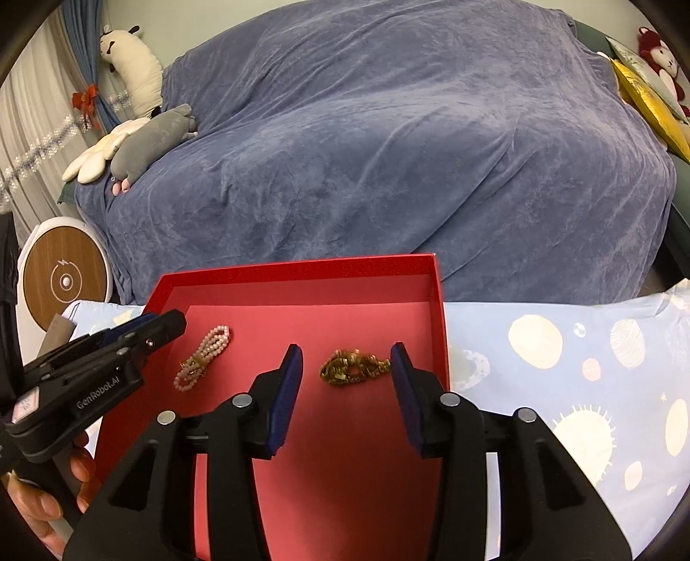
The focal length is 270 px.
The difference in camera distance, the spot at column 266, row 257 minus the spot at column 437, row 361, is 56.3 cm.
Of the spot at column 437, row 113 and the spot at column 536, row 371, the one with the larger depth is the spot at column 437, row 113.
Between the spot at column 485, row 316 and the spot at column 492, row 409, the nearer to the camera turns out to be the spot at column 492, row 409.
In camera coordinates, the spot at column 397, row 449 has a depth of 13.2 cm.
